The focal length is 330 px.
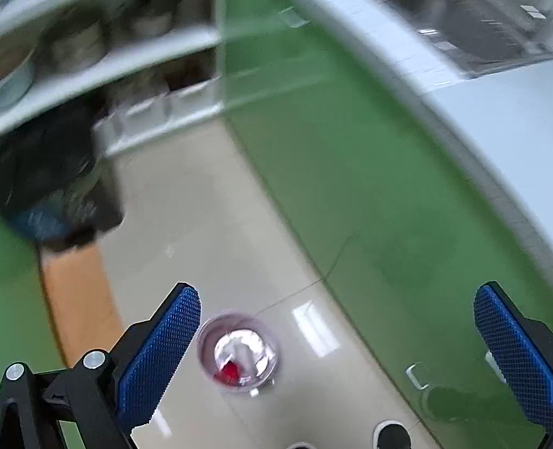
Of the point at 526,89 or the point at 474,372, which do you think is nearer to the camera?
the point at 526,89

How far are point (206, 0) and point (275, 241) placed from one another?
94.3 cm

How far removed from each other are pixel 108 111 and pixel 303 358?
1094 millimetres

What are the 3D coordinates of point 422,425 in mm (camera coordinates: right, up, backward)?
(433, -671, -867)

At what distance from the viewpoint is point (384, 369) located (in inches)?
36.79

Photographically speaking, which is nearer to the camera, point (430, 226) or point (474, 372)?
point (430, 226)

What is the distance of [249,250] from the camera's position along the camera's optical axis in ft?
3.74

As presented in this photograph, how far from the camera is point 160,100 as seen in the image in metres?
1.13

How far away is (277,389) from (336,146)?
2.423ft

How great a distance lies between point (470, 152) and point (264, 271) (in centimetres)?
86.4

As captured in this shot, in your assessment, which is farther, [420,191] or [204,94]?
[204,94]

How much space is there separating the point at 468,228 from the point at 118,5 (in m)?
1.29

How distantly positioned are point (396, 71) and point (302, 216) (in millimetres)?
638

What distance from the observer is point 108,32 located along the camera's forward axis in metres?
0.97

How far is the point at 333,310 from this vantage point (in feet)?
3.45

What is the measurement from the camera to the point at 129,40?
994 mm

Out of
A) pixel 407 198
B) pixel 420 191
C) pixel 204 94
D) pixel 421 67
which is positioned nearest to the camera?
pixel 421 67

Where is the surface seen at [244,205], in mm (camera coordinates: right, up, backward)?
(-118, 69, -1215)

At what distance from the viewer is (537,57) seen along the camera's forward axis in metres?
0.44

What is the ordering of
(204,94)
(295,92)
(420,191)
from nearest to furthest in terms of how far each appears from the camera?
(420,191)
(295,92)
(204,94)

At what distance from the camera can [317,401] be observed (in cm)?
91.8

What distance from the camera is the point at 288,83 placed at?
68.3 cm

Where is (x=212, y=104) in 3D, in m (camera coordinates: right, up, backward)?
(-0.275, 0.477, -1.285)
